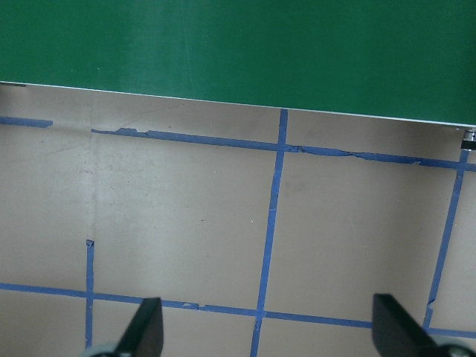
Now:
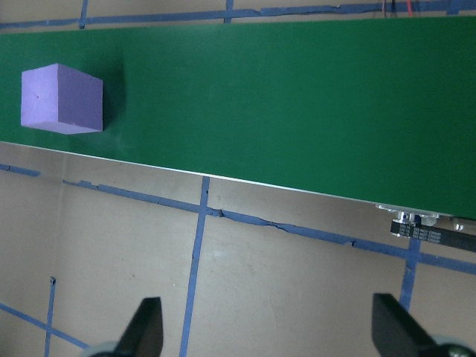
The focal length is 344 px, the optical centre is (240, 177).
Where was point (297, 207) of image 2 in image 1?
[374, 137]
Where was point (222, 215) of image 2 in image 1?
[301, 150]
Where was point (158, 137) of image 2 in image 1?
[273, 76]
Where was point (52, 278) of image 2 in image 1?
[89, 241]
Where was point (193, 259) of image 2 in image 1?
[271, 194]
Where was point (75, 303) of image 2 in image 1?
[126, 260]
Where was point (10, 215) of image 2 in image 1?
[5, 177]
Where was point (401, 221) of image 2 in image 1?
[472, 139]
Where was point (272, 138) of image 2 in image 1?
[394, 76]
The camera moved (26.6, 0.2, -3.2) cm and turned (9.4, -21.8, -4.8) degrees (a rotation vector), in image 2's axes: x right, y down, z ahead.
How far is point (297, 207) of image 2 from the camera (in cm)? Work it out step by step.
Match in image 1: (374, 137)
Lens distortion: small
Without the rotation = (374, 137) rotated by (-9.4, 21.8, 4.8) degrees = (562, 212)
Disparity in x = 562 - 297 = 265 px
Pixels from centre = 562 - 240 = 322 px
Depth = (focal length × move right - pixels from centre × move ahead) / disparity = (344 × 26.6 - 322 × (-3.2)) / 265 = (9150.4 - (-1030.4)) / 265 = 10180.8 / 265 = 38.4 cm
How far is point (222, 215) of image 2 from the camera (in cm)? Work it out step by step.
Match in image 1: (301, 150)
Lens distortion: small
Without the rotation = (301, 150) rotated by (-9.4, 21.8, 4.8) degrees = (454, 220)
Disparity in x = 454 - 222 = 232 px
Pixels from centre = 454 - 240 = 214 px
Depth = (focal length × move right - pixels from centre × move ahead) / disparity = (344 × 26.6 - 214 × (-3.2)) / 232 = (9150.4 - (-684.8)) / 232 = 9835.2 / 232 = 42.4 cm
